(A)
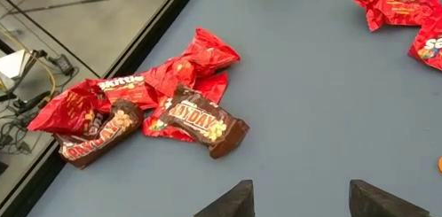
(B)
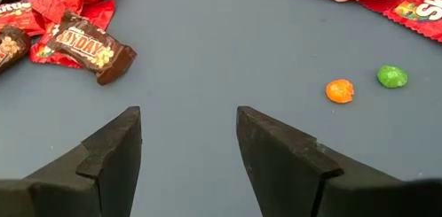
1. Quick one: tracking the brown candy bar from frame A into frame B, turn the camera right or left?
left
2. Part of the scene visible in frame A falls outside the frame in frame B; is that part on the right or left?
left
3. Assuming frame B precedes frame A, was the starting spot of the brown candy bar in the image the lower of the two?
no
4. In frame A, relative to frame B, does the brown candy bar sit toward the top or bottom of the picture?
bottom
